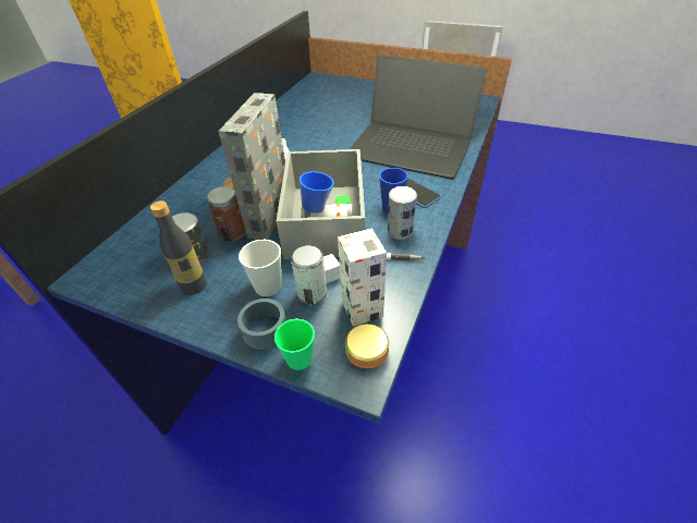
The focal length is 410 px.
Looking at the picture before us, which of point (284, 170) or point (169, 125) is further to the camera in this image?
point (169, 125)

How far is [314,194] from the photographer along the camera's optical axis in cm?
98.3

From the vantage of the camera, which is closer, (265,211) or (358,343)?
(358,343)

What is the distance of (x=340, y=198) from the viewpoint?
1.128m

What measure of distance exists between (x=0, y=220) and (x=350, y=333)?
747 mm

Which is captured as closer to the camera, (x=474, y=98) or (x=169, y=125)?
(x=169, y=125)

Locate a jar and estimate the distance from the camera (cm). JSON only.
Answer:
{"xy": [225, 214], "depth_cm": 99.4}

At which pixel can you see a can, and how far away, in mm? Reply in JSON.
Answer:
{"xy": [309, 275], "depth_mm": 834}

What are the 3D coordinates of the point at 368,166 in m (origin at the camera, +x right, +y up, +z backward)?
(0.063, 0.299, -1.292)

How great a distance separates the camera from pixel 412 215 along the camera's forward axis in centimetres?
99.7

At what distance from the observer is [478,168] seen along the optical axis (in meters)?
1.855

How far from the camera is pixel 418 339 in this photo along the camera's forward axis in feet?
5.930

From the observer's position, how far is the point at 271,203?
1.054 m

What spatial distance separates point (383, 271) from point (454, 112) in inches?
32.03

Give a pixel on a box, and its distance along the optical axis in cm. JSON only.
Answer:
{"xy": [256, 162], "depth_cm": 93.4}

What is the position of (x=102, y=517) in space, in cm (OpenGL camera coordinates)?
(-81.0, -84.3, -135.8)

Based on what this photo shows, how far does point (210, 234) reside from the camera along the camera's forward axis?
3.552 feet

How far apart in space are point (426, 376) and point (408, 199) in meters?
0.961

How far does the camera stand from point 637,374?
5.438ft

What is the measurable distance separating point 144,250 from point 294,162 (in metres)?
0.456
